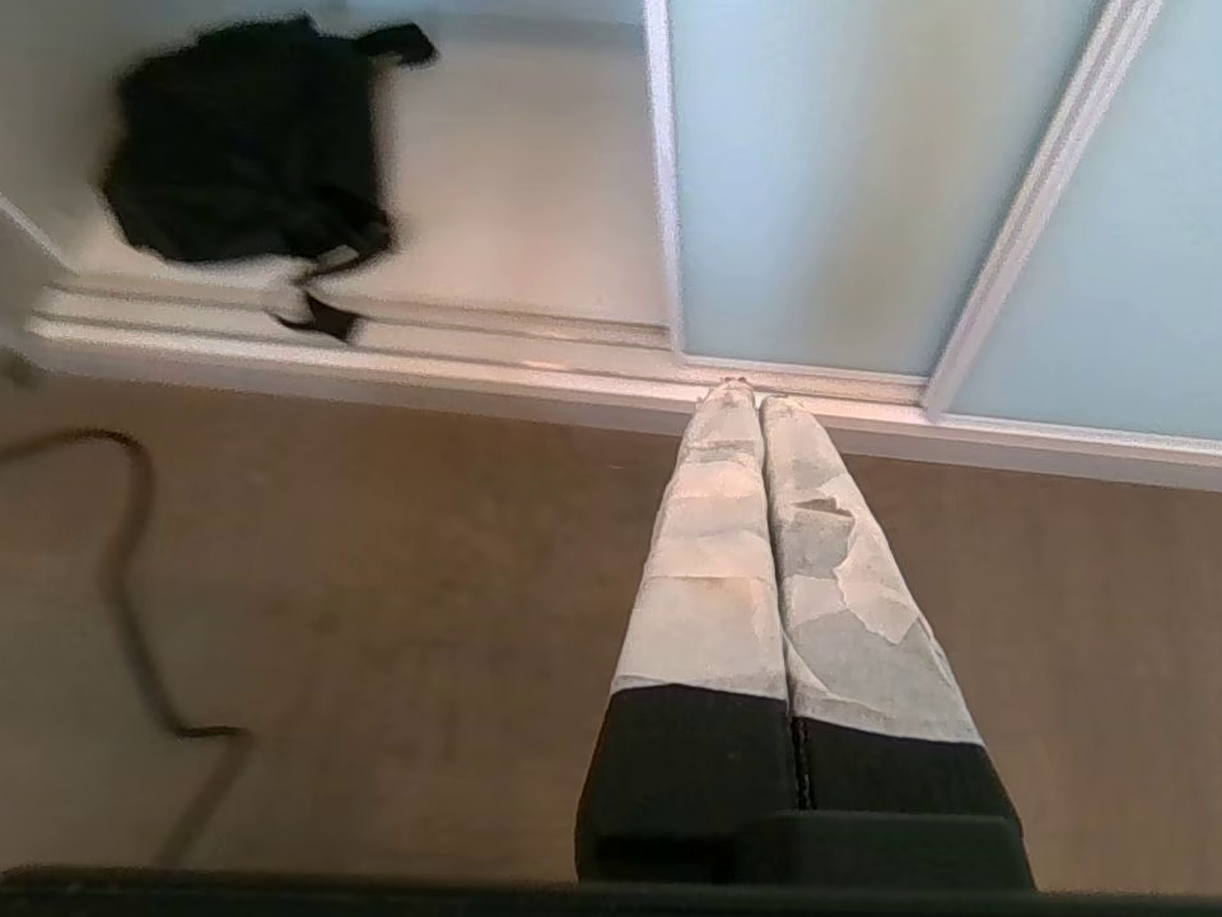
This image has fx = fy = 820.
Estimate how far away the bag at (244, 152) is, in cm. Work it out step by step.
Actual size ~ 32.3 cm
Endpoints: (117, 124), (385, 184)
Size in the image = sqrt((385 - 117)**2 + (184 - 124)**2) = 275 px
Depth = focal length * actual size / size in the image = 820 * 32.3 / 275 = 96.3 cm
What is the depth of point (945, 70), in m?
0.56
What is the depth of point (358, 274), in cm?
98.8
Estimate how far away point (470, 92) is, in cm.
111.5
